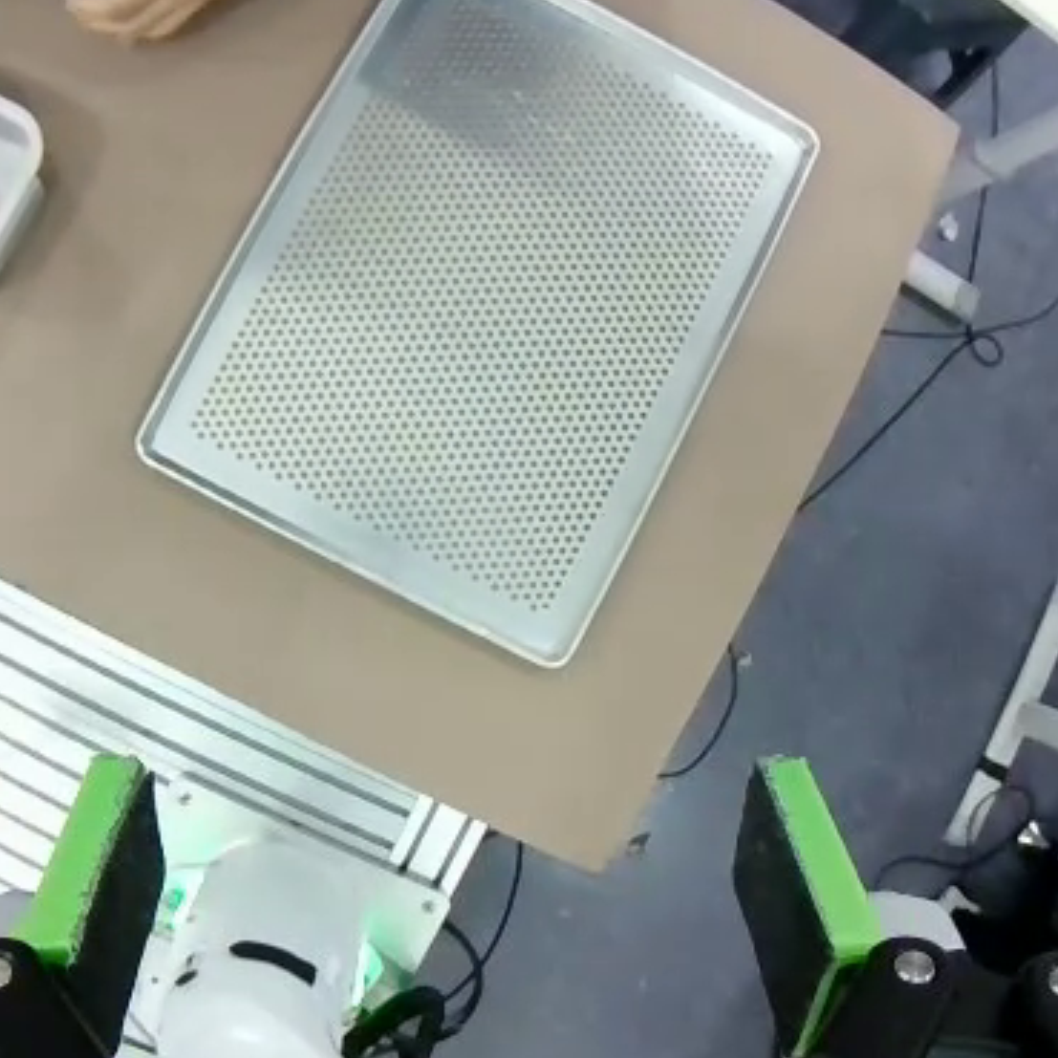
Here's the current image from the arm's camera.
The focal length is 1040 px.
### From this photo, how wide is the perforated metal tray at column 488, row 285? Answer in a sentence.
Measured across, the perforated metal tray at column 488, row 285 comes to 30.9 centimeters.

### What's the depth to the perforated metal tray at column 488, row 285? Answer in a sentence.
Along the camera's viewing axis, the perforated metal tray at column 488, row 285 is 65.0 centimeters out.

